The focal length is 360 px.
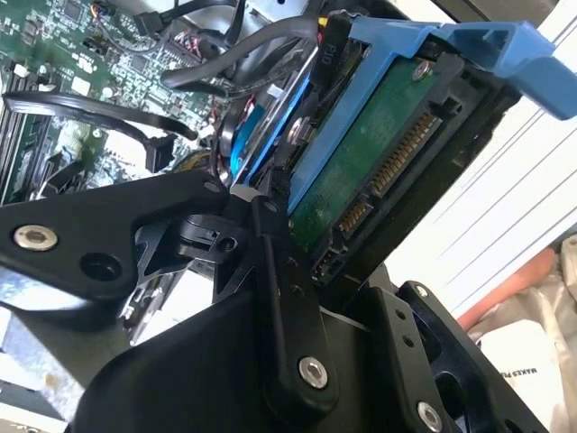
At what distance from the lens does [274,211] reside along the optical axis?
0.371 ft

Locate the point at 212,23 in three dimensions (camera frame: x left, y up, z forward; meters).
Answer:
(0.062, 0.159, 0.293)

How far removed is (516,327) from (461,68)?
2.088 ft

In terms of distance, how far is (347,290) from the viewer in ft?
0.36

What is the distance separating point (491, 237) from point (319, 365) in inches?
16.34

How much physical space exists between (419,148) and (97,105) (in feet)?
0.55

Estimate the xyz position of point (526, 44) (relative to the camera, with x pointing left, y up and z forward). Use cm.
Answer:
(-4.9, 3.5, 7.2)

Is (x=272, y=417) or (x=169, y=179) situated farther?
(x=169, y=179)

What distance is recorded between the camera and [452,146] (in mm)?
85

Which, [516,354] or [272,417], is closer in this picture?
[272,417]

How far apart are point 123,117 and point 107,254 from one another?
5.33 inches

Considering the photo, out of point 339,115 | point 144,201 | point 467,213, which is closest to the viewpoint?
point 144,201

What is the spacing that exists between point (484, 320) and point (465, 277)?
275 millimetres

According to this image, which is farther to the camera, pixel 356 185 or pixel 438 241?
pixel 438 241

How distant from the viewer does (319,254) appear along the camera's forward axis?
10.6cm

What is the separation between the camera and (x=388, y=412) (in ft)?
0.22

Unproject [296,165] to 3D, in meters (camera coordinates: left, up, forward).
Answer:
(-0.003, 0.020, 0.141)

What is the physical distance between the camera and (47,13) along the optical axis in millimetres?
282

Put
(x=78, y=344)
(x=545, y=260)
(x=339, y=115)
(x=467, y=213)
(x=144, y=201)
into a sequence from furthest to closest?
1. (x=545, y=260)
2. (x=467, y=213)
3. (x=339, y=115)
4. (x=144, y=201)
5. (x=78, y=344)

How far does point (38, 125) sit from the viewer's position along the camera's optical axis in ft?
1.03

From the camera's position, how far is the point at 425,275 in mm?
439

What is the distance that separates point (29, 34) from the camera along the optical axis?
0.947ft

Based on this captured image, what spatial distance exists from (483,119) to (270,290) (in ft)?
0.20
